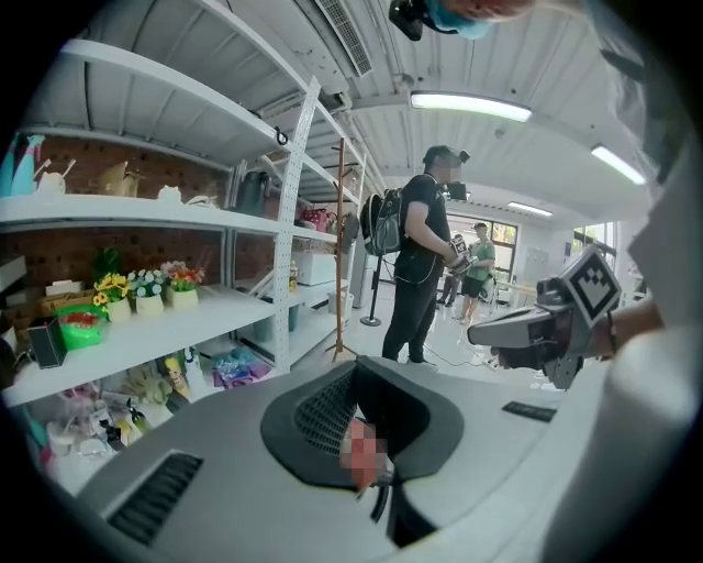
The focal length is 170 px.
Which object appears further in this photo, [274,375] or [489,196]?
[489,196]

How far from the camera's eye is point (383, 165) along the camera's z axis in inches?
121.70

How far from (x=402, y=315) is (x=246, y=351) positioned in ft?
3.309

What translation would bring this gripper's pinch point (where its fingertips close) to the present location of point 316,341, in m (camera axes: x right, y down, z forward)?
(-0.318, 0.429, 1.197)

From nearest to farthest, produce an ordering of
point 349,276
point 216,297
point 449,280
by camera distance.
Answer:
point 216,297 < point 349,276 < point 449,280

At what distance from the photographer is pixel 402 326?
101.7cm

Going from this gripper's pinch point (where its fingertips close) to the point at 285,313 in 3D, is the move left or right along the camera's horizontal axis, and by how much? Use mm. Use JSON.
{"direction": "left", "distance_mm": 406}

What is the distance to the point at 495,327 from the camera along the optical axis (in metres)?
0.160

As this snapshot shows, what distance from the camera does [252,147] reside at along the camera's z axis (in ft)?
2.013

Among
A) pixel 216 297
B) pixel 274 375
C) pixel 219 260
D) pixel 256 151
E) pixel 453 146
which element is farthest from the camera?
pixel 453 146

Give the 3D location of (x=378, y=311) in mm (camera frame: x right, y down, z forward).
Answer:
(387, 470, 2658)

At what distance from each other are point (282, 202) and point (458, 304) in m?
4.241

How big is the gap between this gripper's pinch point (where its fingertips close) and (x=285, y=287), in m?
0.852

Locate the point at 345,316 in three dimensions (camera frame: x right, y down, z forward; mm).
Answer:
(-103, 375, 1845)

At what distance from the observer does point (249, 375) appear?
751 mm

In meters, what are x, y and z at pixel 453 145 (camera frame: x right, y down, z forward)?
(1.578, -2.203, 1.977)

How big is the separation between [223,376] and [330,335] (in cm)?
116.9

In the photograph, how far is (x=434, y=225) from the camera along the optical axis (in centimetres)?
86.2

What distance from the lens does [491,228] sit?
4.236 m

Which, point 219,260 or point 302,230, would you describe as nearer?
point 302,230

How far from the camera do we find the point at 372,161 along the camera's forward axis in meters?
2.373

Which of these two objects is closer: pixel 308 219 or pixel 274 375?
pixel 274 375

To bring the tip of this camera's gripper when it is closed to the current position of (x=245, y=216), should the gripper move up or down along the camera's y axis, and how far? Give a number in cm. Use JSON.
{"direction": "up", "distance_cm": 31.6}

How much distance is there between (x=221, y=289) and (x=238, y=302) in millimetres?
286

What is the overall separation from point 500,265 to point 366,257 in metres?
4.860

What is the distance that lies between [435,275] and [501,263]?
17.760 feet

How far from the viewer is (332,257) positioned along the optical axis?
145.1cm
